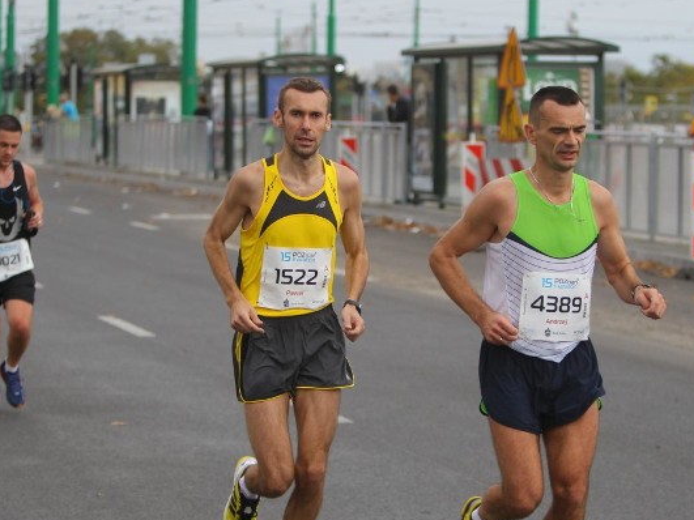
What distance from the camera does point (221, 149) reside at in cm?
4232

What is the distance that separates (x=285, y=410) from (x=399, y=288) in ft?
41.2

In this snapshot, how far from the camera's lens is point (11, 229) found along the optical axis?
10.8 meters

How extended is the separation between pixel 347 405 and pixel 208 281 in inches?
321

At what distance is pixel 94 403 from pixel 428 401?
6.59 ft

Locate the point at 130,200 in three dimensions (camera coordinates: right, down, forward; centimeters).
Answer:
(-412, -113, 3587)

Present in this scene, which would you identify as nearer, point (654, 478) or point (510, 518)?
point (510, 518)

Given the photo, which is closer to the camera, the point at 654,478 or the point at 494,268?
the point at 494,268

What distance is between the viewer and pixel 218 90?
44356 millimetres

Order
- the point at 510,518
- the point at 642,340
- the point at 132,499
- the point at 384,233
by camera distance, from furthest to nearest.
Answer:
the point at 384,233, the point at 642,340, the point at 132,499, the point at 510,518

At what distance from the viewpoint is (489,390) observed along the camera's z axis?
238 inches

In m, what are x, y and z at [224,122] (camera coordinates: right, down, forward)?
(-2.70, -3.03, 41.42)

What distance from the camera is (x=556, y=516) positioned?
238 inches

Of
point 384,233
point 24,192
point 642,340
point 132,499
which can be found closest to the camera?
point 132,499

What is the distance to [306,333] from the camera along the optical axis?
6.45m

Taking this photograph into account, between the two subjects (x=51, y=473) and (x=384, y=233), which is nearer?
(x=51, y=473)

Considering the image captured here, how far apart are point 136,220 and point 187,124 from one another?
14.2 m

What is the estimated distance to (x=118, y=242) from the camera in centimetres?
2477

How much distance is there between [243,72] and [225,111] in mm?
1081

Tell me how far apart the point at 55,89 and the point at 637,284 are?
56024 mm

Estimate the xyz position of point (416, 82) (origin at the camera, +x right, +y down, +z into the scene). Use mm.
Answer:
(1121, -2863, 30365)

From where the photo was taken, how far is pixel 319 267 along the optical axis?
21.3ft

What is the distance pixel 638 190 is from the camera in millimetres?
22931
